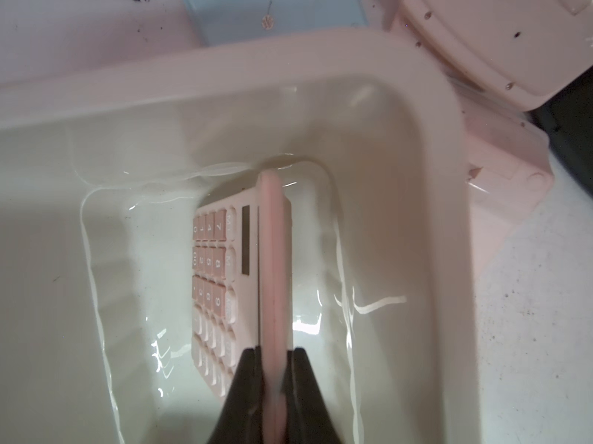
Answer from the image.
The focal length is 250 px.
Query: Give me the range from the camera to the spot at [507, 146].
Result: 18.4 cm
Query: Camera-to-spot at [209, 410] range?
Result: 21.7 cm
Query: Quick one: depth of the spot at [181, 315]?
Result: 20.6 cm
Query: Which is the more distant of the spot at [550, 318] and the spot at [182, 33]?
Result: the spot at [550, 318]
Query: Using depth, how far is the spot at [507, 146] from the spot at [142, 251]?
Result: 28.4 cm
